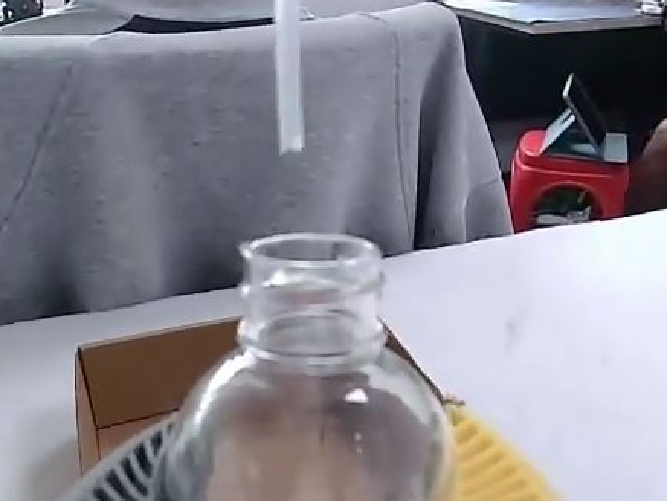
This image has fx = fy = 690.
Which one is farther, camera-wise: point x=306, y=335 or point x=367, y=69? Answer: Point x=367, y=69.
Is point x=628, y=417 more in the foreground than point x=322, y=110? True or false? Answer: True.
Give an estimate of the distance between point x=615, y=344 and point x=112, y=164. Answer: 0.391 m.
Tell me the distance from the camera to point x=615, y=344. Answer: 0.513 m.
Depth reading at point x=112, y=164? Answer: 0.505 m.
